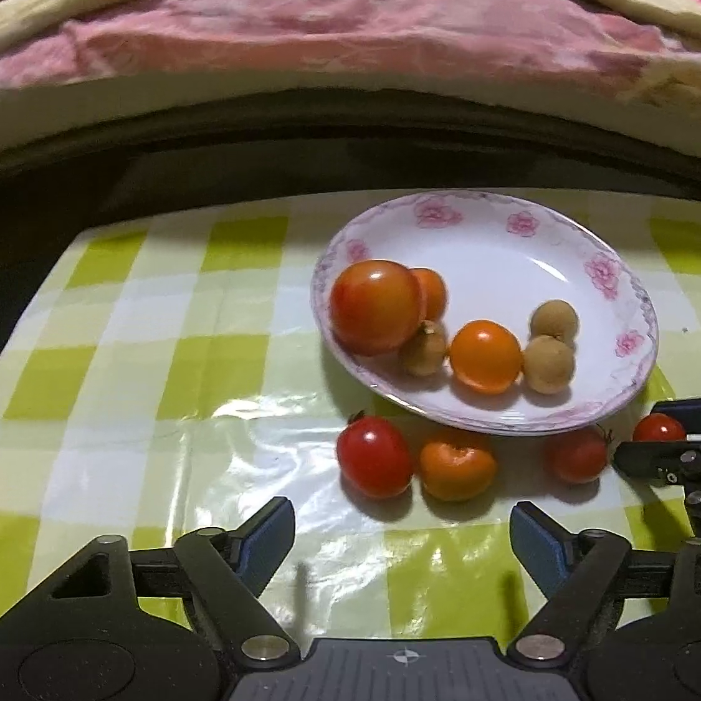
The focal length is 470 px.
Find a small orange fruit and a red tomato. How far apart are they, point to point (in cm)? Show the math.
Small orange fruit: pixel (457, 470), depth ≈ 18.8 cm
Red tomato: pixel (375, 455), depth ≈ 18.6 cm
Offset across the image ≈ 3.4 cm
Depth offset = 18.8 - 18.6 = 0.2 cm
Straight-line distance = sqrt(offset across the image^2 + depth offset^2) = sqrt(3.4^2 + 0.2^2) = 3.4 cm
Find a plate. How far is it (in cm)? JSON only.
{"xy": [531, 230], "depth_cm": 28.7}
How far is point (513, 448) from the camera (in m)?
0.217
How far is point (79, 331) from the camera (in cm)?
24.4
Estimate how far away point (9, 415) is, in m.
0.202
